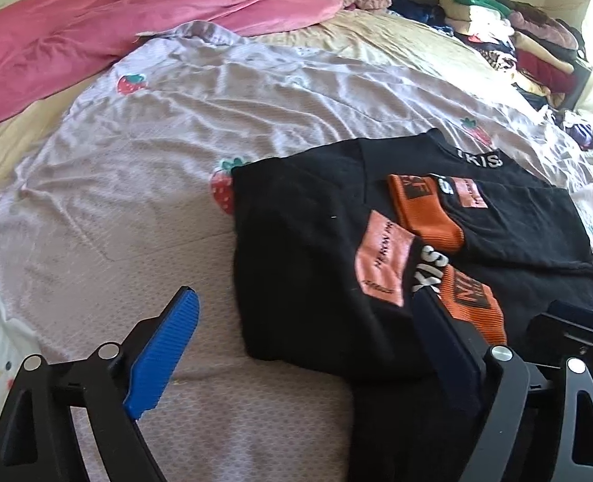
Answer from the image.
Point (187, 75) or point (265, 129): which one is nearer the camera? -> Point (265, 129).
what is distance between point (87, 282) and point (364, 424) -> 8.3 inches.
Please tell me whether point (175, 134) or point (72, 343) is farther from the camera. -> Point (175, 134).
For this image, determine the depth of point (87, 282). -> 7.4 inches.
Would point (314, 200) be more than 13 inches from the camera in this shot? -> No.
distance point (175, 134) and point (314, 200) -> 7.6 inches.
Let me know the depth of point (364, 424). -> 5.6 inches.
